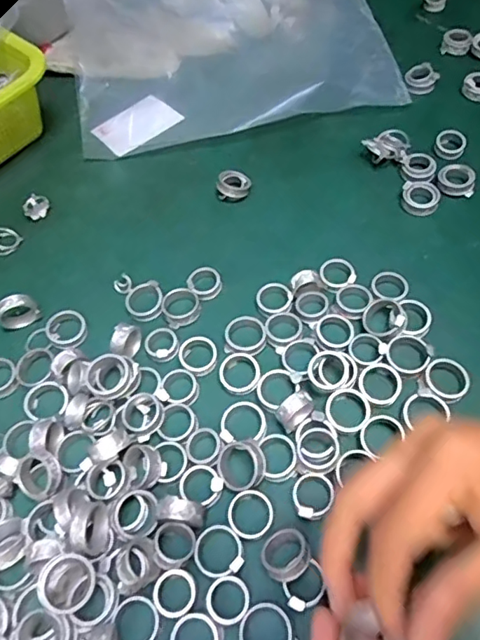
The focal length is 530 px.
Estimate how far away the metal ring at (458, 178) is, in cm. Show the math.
Edge pixels: (436, 181), (475, 181)
Actual span: about 3.1 cm
Apparent span = 475 - 436 = 39 px
Distance from the camera = focal length * actual span / apparent span = 530 * 3.1 / 39 = 42.1 cm
